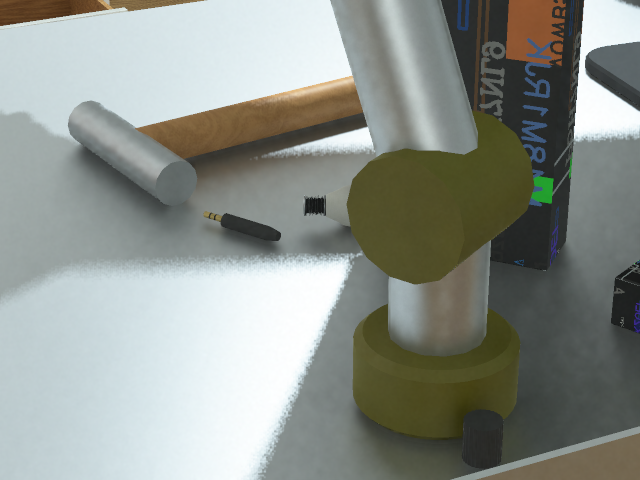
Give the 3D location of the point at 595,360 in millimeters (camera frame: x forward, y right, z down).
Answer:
(743, 129, 56)

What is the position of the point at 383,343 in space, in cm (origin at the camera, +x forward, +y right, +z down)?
(68.8, 2.7, 4.5)

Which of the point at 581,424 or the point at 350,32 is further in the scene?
the point at 581,424

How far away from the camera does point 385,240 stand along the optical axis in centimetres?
65.5

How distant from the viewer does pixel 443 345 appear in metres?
0.675

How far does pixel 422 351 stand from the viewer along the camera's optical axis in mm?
678

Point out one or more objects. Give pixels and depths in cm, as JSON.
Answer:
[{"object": "plug", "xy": [245, 226], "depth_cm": 85.7}]

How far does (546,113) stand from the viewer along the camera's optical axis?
0.785 metres

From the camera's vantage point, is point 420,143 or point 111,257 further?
point 111,257

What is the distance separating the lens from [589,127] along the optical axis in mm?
996

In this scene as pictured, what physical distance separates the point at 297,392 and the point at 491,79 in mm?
190

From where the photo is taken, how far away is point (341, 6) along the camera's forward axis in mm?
636

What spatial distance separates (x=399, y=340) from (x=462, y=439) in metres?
0.051

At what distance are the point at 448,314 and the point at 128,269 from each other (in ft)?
0.721

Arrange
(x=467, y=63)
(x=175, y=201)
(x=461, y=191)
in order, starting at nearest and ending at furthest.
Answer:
1. (x=461, y=191)
2. (x=467, y=63)
3. (x=175, y=201)

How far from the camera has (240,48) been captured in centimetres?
112.7

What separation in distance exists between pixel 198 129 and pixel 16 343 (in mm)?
228

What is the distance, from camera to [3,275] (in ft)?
2.689
